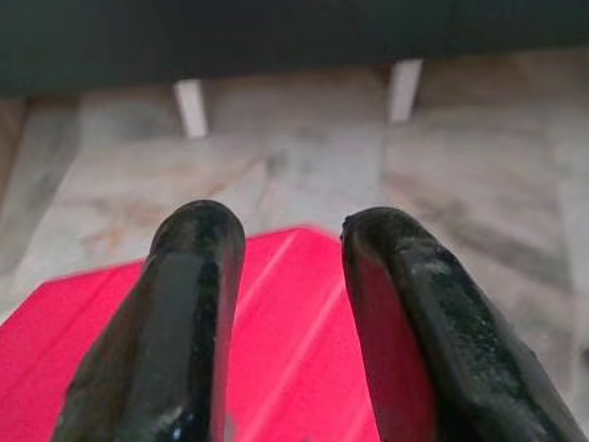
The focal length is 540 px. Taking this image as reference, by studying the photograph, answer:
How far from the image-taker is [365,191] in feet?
3.226

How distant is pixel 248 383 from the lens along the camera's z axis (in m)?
0.315

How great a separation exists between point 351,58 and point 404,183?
0.266 m

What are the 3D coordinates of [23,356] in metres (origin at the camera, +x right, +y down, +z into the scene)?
(-0.170, 0.085, 0.332)

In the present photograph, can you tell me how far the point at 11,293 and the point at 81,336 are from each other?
629 millimetres

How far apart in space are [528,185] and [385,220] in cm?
99.0

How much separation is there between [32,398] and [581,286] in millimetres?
830

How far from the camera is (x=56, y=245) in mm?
922

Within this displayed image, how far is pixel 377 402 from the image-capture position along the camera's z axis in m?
0.085

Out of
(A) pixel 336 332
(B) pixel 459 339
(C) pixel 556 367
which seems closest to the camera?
(B) pixel 459 339

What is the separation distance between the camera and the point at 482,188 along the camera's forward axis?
38.71 inches

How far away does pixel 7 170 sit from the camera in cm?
99.0

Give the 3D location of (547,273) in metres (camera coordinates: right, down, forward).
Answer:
(0.410, 0.085, 0.886)

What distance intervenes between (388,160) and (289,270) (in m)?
0.704

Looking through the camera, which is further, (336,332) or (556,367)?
(556,367)

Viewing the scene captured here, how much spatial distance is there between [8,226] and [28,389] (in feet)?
2.373

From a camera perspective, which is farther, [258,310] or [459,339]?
[258,310]

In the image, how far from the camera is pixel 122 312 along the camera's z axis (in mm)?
66

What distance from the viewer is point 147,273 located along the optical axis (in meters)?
0.071

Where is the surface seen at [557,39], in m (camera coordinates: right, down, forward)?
(0.418, -0.289, 0.855)

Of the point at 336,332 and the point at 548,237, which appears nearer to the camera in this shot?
the point at 336,332

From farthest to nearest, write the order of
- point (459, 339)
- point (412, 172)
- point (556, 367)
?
point (412, 172) → point (556, 367) → point (459, 339)

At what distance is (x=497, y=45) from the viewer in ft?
2.786
